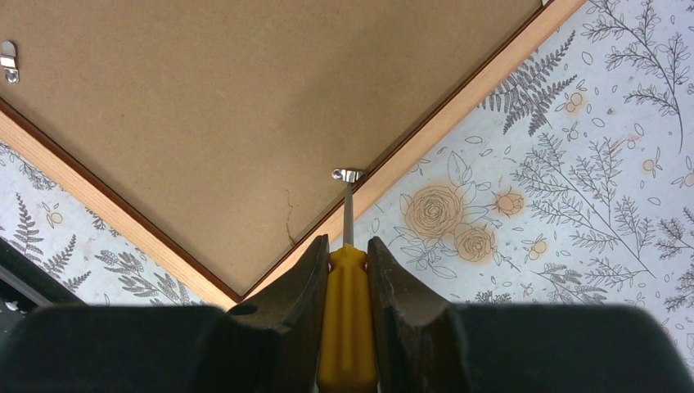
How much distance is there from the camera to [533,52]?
23.4cm

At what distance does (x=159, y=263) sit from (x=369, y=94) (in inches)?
6.99

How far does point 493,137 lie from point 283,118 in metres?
0.143

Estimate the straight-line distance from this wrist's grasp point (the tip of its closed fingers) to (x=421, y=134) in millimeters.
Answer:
105

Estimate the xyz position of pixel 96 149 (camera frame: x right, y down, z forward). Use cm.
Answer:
(-16.1, -3.2, 22.2)

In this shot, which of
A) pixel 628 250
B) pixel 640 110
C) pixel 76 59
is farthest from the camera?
pixel 628 250

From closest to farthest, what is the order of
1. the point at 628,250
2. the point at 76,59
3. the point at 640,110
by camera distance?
the point at 76,59 < the point at 640,110 < the point at 628,250

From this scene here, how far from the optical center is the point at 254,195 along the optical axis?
23.6 cm

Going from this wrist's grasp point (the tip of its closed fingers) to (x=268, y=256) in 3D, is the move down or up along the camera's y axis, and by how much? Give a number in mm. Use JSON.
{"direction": "down", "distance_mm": 21}

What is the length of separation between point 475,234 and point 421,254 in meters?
0.043

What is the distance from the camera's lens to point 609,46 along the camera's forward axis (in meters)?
0.235

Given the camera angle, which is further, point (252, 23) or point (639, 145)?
point (639, 145)

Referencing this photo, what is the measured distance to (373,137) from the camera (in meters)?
0.232

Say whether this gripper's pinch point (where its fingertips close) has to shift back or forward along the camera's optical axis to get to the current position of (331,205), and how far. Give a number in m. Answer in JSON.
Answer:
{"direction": "forward", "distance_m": 0.093}

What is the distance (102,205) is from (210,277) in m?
0.082

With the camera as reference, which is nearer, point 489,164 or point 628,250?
point 489,164

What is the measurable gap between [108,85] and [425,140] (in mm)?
198

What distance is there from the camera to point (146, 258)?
252mm

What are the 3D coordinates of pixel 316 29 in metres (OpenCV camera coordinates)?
(-0.021, -0.104, 0.213)

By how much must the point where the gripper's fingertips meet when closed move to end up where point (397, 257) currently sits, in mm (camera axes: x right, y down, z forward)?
(36, 24, 114)

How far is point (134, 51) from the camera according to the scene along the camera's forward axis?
21.0 centimetres

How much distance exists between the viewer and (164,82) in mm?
215

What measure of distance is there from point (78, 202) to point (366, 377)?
0.813 feet

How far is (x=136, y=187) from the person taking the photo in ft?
0.754

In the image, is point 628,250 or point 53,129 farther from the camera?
point 628,250

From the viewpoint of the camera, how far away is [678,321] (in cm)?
29.2

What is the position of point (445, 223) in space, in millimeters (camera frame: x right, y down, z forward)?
(69, 16, 259)
